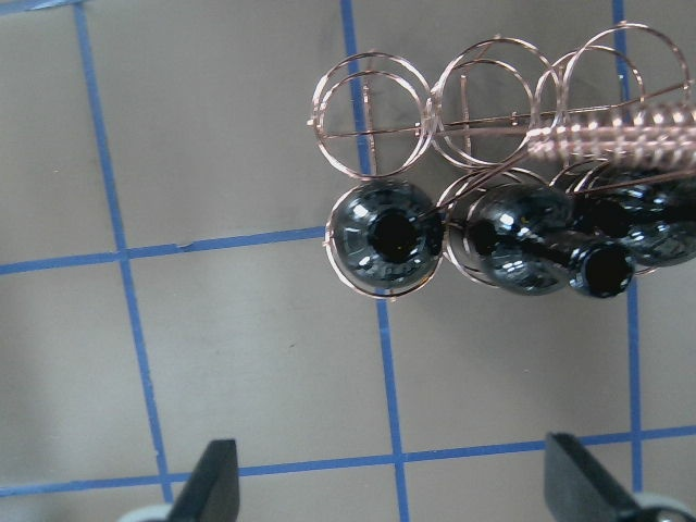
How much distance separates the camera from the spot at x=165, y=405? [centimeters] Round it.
Approx. 51 centimeters

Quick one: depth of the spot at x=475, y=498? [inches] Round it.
Approx. 20 inches

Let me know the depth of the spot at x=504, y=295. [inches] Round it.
Approx. 19 inches

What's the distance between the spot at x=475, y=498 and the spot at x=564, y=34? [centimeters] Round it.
Approx. 46 centimeters

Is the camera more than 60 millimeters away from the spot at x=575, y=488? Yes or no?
Yes

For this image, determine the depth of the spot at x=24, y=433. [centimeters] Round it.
Approx. 52 centimeters

